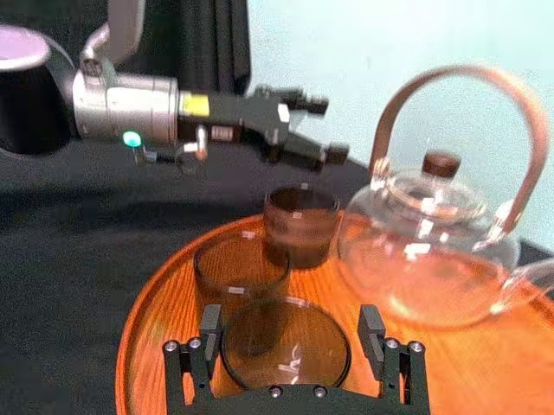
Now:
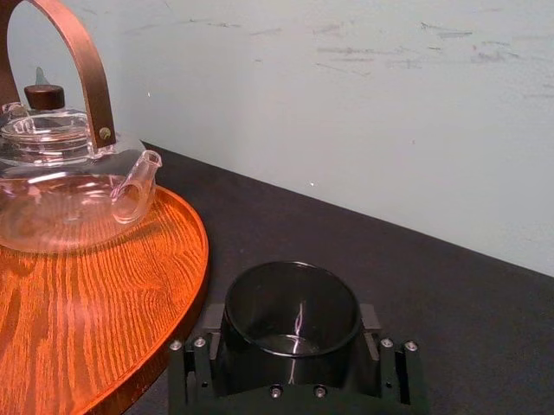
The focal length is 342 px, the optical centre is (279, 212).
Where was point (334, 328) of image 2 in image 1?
out of view
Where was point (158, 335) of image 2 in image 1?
out of view
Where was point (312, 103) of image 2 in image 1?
out of view
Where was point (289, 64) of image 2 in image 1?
out of view
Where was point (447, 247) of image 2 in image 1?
out of view
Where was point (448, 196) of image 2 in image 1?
out of view
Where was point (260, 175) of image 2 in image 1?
out of view
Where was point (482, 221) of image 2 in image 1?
out of view
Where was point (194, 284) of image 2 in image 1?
out of view
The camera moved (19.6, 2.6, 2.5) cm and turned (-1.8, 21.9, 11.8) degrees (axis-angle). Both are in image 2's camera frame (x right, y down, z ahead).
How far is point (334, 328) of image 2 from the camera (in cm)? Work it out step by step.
In image 1: out of view, so can't triangulate
Depth by eye ≈ 18.6 cm
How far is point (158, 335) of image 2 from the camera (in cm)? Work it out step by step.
In image 1: out of view, so can't triangulate
Depth by eye ≈ 21.6 cm
